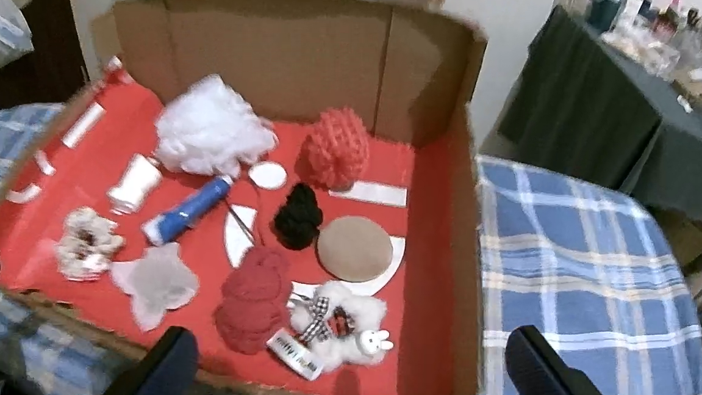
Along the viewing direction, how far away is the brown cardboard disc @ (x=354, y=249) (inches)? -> That's 10.4 inches.
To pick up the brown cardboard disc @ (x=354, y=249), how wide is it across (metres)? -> That'd be about 0.053 metres.
